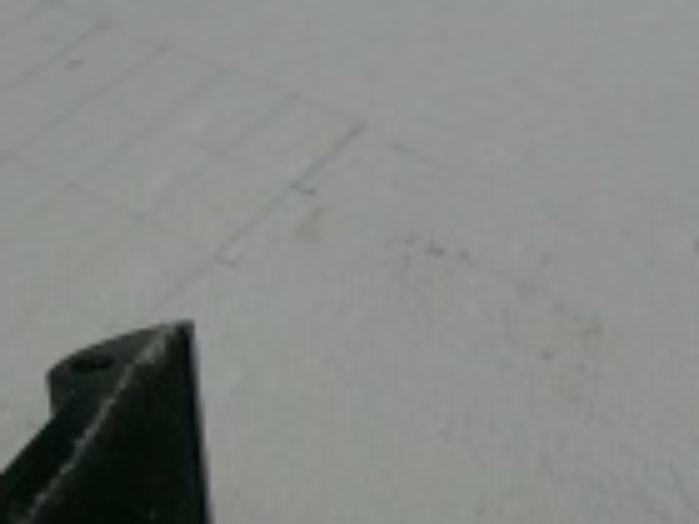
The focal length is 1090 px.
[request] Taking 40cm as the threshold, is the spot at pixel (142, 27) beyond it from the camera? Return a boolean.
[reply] false
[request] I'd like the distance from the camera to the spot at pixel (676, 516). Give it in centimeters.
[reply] 16.1
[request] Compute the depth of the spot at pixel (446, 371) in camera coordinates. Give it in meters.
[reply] 0.187
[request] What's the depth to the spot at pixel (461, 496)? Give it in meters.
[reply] 0.168
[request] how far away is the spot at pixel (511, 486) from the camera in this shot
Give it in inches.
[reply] 6.6
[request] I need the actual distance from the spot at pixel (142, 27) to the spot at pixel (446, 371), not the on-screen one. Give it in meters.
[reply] 0.134
